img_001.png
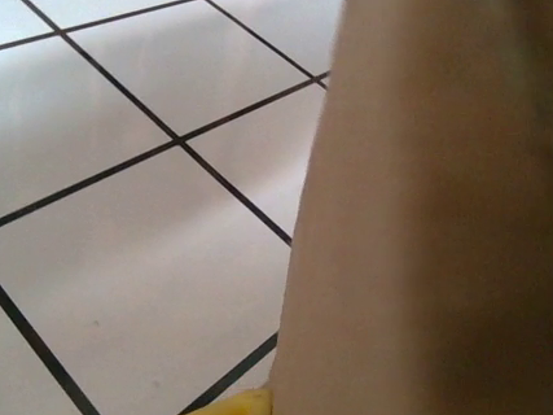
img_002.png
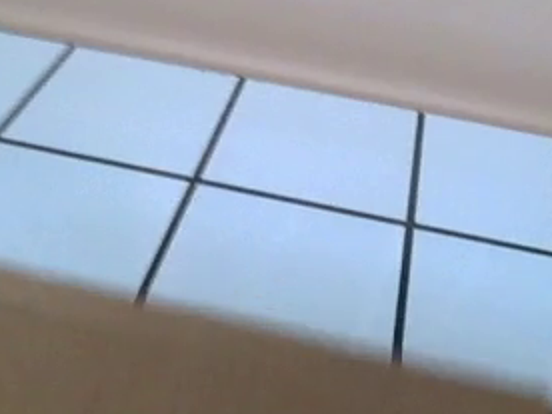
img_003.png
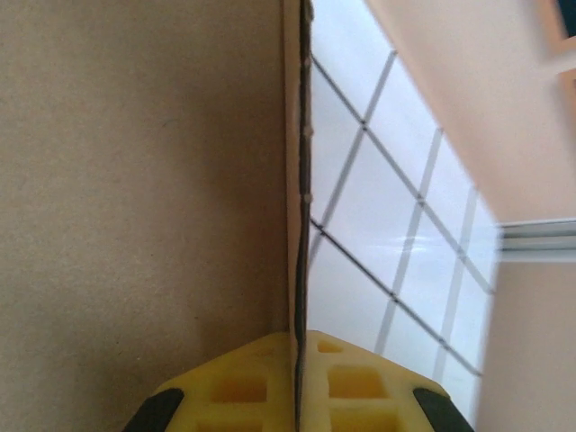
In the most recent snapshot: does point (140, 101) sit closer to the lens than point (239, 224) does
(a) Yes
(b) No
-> (a)
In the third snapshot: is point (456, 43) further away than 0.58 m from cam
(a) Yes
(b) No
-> (b)
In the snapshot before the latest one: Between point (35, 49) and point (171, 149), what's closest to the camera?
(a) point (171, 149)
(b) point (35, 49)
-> (a)
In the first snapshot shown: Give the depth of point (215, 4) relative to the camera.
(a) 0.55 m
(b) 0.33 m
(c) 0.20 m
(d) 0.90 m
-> (b)
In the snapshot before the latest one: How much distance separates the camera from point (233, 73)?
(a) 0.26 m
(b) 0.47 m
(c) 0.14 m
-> (b)
